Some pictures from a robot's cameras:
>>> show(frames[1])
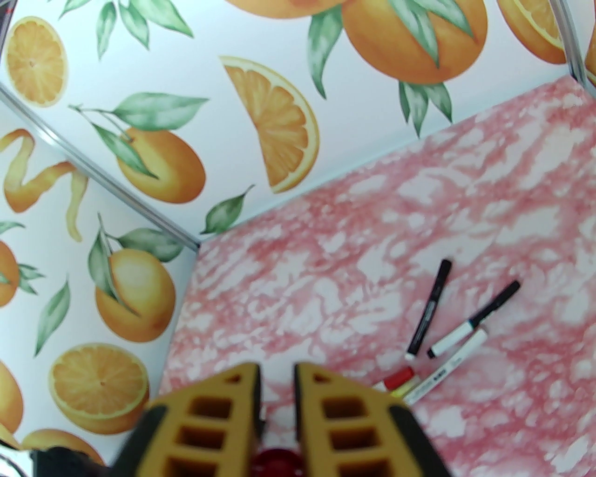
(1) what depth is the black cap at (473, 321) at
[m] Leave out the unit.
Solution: 0.299
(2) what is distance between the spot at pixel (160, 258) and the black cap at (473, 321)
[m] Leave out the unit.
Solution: 0.866
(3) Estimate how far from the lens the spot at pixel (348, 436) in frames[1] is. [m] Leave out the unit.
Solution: 0.058
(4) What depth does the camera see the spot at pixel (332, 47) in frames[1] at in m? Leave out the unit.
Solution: 0.469
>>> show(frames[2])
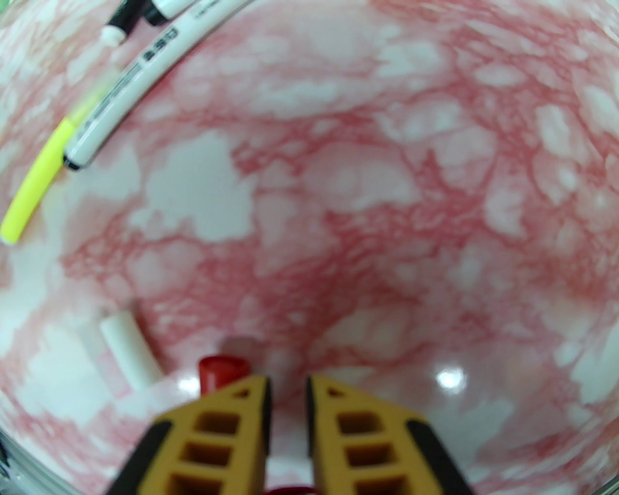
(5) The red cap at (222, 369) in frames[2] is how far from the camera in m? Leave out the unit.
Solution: 0.096
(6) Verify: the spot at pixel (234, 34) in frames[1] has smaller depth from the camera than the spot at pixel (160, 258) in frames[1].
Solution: Yes.
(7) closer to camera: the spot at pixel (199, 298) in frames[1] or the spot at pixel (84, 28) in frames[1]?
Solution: spot at pixel (84, 28) in frames[1]
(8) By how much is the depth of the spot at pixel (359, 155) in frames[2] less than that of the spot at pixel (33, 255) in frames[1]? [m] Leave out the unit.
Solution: 0.503
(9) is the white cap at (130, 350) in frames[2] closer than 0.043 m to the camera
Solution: No.
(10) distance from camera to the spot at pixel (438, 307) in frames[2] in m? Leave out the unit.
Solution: 0.091
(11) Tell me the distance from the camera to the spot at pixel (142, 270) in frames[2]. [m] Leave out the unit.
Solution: 0.118
